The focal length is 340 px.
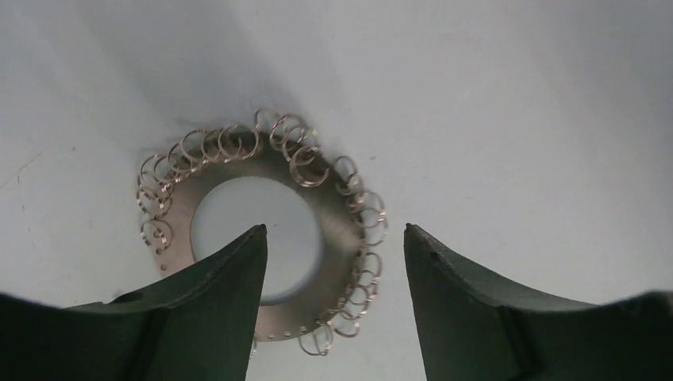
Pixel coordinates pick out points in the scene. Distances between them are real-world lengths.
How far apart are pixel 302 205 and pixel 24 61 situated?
0.632 ft

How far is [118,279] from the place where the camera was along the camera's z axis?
0.772 ft

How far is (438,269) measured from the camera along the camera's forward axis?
99 millimetres

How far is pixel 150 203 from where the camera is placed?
0.222 m

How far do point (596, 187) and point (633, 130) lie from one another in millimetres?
36

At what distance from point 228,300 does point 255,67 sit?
5.75 inches

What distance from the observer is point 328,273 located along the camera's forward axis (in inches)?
8.76

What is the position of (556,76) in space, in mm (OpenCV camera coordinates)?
(121, -63, 188)

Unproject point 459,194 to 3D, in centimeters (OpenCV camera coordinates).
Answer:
(7.2, 0.2, 20.6)

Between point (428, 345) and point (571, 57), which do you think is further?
point (571, 57)

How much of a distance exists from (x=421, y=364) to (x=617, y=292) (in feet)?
0.434

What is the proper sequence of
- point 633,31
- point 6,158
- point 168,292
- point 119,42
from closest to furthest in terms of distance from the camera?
point 168,292, point 633,31, point 119,42, point 6,158

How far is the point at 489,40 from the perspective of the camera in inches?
7.34

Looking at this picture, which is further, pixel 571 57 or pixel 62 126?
pixel 62 126

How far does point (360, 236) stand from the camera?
216mm

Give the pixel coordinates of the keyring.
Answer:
(246, 164)

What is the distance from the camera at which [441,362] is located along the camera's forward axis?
97 millimetres

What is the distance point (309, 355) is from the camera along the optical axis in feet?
0.778
